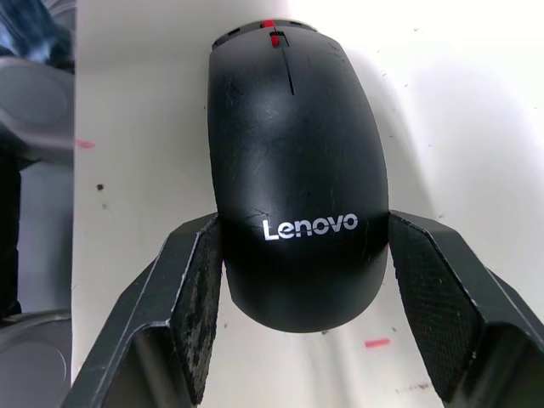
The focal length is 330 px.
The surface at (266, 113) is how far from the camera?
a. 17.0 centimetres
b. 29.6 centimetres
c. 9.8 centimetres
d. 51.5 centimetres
c
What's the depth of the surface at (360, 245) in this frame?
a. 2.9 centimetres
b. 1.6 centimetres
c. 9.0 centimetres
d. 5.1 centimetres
c
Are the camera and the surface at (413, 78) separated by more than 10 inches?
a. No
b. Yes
a
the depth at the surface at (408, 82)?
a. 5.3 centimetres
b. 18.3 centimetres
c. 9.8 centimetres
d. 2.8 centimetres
b
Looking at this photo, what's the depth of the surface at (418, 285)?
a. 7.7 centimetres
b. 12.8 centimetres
a
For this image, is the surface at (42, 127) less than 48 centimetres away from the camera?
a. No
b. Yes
b
